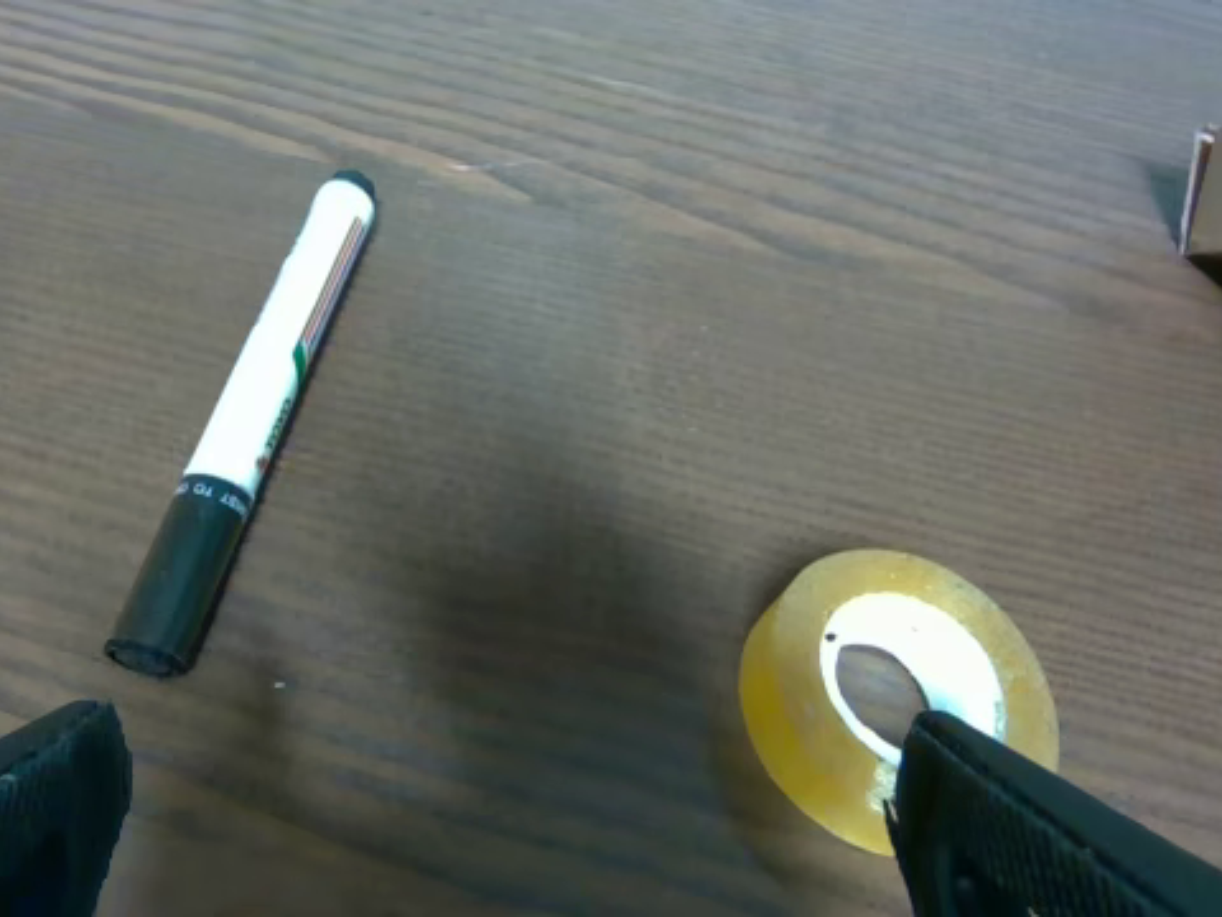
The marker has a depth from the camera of 16.0 cm.
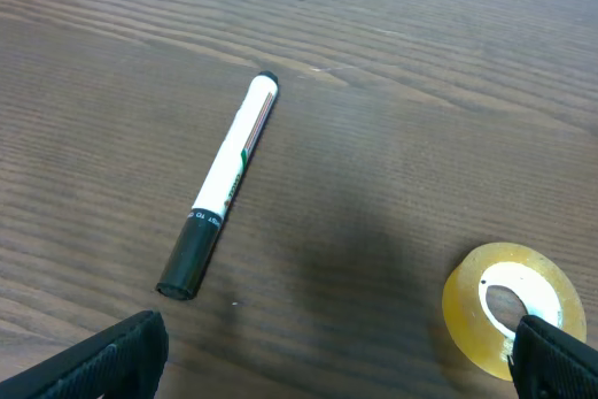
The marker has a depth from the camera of 15.5 cm.
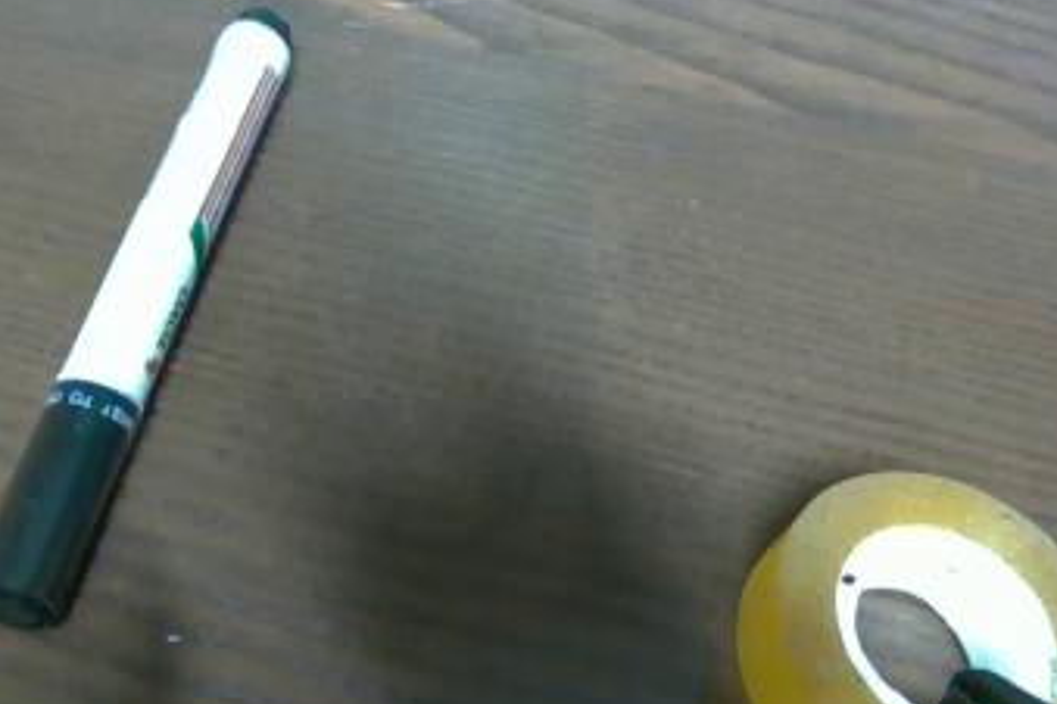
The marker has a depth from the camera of 16.0 cm.
